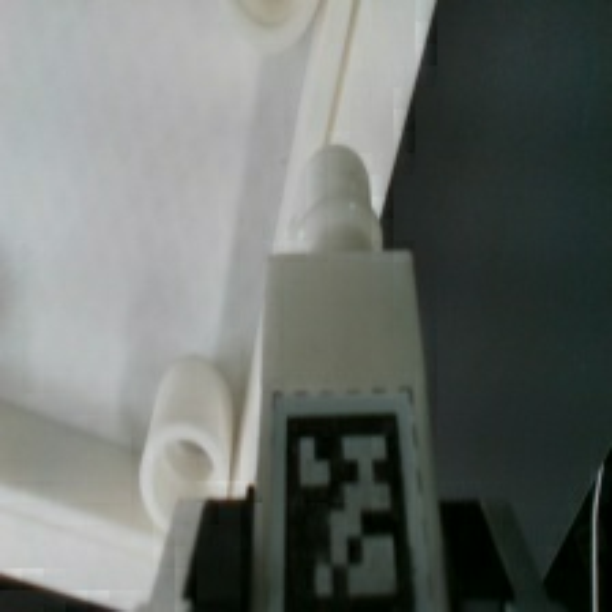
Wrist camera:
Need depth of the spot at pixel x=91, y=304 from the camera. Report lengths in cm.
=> 17.2 cm
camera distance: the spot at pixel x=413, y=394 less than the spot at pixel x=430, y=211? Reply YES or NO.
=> YES
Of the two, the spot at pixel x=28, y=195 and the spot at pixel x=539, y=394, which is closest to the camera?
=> the spot at pixel x=28, y=195
